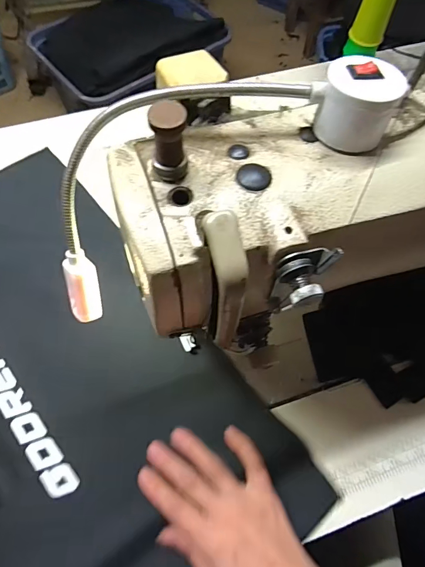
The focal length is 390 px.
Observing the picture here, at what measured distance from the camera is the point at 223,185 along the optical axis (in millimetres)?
179

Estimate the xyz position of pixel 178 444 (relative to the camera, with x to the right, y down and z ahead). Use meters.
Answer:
(-0.030, 0.141, 0.344)

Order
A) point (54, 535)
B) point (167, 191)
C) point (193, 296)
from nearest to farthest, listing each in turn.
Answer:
point (167, 191) < point (193, 296) < point (54, 535)

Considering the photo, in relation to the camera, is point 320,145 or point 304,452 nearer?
point 320,145

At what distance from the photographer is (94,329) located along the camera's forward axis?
1.237ft

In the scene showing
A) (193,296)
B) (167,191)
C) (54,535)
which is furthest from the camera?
(54,535)

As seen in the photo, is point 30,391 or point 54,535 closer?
point 54,535

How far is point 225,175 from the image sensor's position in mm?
183

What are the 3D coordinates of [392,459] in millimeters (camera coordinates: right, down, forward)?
(164, 160, 357)

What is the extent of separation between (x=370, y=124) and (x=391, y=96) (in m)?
0.01

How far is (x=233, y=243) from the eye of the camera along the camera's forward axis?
0.476ft

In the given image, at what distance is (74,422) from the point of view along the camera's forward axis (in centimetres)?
34.8

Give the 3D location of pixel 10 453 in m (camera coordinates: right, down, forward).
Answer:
(-0.173, 0.145, 0.335)

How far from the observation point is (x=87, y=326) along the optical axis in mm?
379

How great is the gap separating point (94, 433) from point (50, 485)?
0.166 ft

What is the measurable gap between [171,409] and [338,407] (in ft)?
0.52

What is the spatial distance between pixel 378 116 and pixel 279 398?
27.2 cm

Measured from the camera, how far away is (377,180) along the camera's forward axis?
0.620 feet

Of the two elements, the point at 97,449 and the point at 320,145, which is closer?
the point at 320,145

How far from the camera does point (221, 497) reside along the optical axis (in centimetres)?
30.7

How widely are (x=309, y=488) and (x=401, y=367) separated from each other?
149 mm

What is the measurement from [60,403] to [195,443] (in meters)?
0.13

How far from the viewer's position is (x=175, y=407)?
0.36 meters
